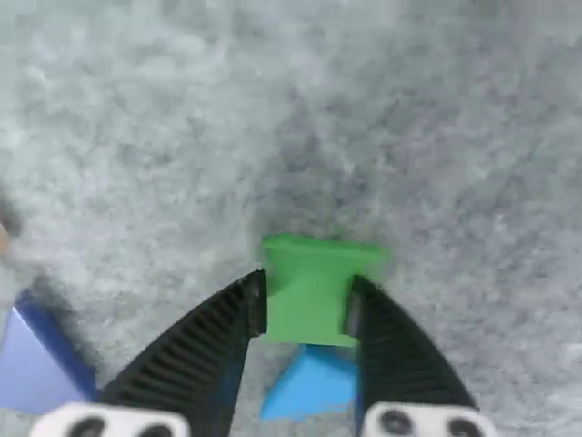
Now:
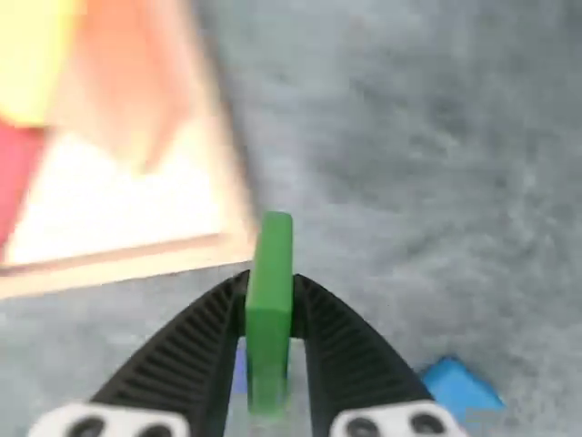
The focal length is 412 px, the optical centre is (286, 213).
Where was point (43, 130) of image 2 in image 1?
out of view
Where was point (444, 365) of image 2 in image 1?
[303, 362]
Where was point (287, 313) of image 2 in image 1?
moved
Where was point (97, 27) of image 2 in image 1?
out of view
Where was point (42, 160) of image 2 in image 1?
out of view
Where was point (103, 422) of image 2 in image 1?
on the gripper
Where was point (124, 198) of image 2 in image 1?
out of view
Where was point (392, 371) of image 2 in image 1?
on the gripper
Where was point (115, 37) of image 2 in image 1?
out of view
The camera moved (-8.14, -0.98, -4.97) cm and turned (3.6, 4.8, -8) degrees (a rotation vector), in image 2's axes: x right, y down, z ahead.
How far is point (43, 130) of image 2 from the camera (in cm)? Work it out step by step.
Match in image 1: out of view, so can't triangulate
Depth ≈ 14.5 cm
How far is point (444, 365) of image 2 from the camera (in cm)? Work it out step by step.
Match in image 1: (303, 362)
Lens distortion: small
Corrected for the turn = (303, 362) rotated by (-3.6, -4.8, 8) degrees = (245, 391)
Shift in x = 245 - 444 = -199 px
Pixels from centre = 245 - 286 = -41 px
Depth = (focal length * move right - pixels from centre * move ahead) / shift = (412 * (-8.14) - (-41) * (-4.97)) / (-199) = (-3353.68 - 203.77) / (-199) = -3557.45 / (-199) = 17.9 cm
